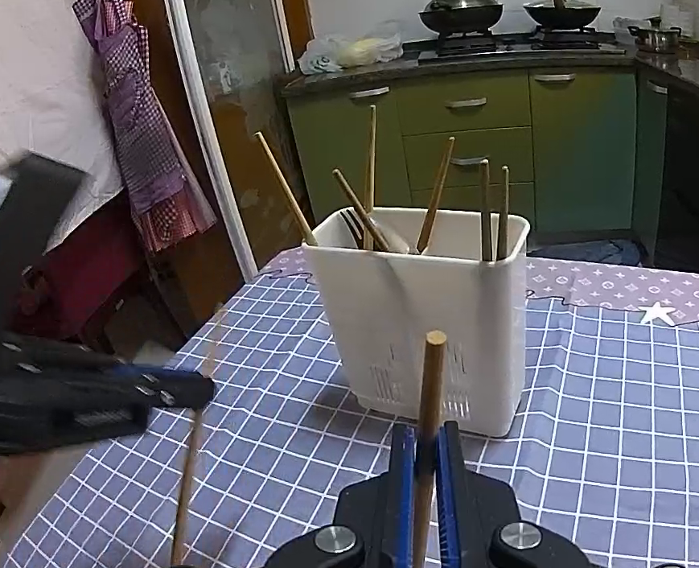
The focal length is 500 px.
Q: Find the depth of the cloth seen at column 622, row 436.
A: Its depth is about 31.9 cm.
Q: What's the distance to the spot at column 137, row 322 from the camera position?
A: Approximately 204.9 cm.
Q: How much greater is the camera distance to the spot at column 174, row 122 than to the spot at column 539, row 481?
A: 97.3 cm behind.
Q: For this photo, is the spot at column 594, row 205 or the spot at column 401, row 351 closer to the camera?
A: The spot at column 401, row 351, it seems.
Q: how far away is the spot at column 148, row 189 from the camera in this shot
A: The camera is 132.1 cm from the spot at column 148, row 189.
Q: How far are the spot at column 401, row 351 and the cloth seen at column 622, row 436 from each other?
A: Roughly 18.1 cm in a straight line.
Q: I'm checking: the spot at column 573, row 286 further than 20 cm from the camera? True or false?
A: True
